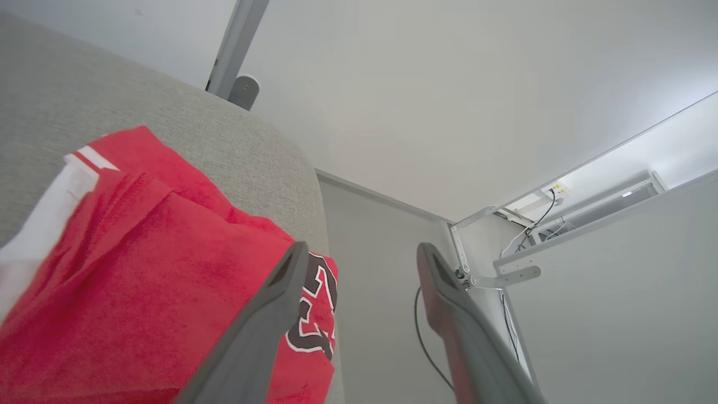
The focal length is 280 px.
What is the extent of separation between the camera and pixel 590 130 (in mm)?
657

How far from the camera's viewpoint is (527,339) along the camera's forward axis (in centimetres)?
93.4

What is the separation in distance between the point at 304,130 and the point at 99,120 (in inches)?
16.99

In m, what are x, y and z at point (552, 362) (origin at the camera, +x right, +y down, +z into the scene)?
(0.609, 0.438, 0.856)

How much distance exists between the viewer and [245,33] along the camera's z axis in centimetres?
37.0

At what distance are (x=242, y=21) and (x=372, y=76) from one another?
0.755 ft

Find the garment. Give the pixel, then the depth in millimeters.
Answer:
[139,269], 133 millimeters

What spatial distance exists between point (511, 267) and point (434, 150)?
2.094 feet

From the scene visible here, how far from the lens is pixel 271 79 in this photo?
0.489 metres

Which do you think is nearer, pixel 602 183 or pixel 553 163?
pixel 553 163

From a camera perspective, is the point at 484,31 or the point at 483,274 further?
the point at 483,274

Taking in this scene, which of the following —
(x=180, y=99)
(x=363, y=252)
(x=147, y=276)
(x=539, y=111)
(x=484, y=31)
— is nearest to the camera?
(x=147, y=276)

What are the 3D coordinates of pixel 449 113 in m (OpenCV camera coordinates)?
(0.192, -0.238, 0.594)

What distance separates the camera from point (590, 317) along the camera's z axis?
81.6 centimetres

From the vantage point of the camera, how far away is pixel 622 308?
762 millimetres

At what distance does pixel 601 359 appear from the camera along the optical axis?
0.764 m

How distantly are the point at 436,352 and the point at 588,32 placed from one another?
0.807 meters

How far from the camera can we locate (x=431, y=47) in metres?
0.461
